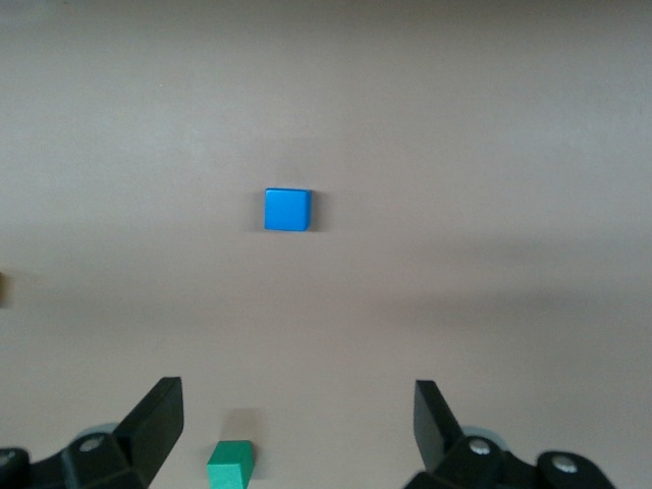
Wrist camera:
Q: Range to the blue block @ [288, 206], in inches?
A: 18.1 inches.
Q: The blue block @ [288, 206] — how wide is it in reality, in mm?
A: 52 millimeters.
